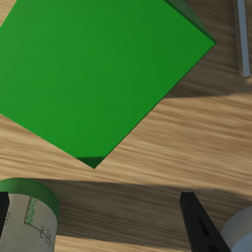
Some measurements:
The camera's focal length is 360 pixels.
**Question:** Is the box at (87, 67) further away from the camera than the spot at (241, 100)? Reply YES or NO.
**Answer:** NO

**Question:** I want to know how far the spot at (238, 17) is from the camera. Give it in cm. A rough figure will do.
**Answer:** 17 cm

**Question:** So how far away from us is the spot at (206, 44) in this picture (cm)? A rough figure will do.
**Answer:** 12 cm

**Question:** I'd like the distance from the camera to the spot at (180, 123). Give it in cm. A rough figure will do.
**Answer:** 21 cm

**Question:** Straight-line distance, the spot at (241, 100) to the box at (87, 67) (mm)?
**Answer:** 111 mm

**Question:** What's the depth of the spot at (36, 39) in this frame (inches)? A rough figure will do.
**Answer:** 5 in

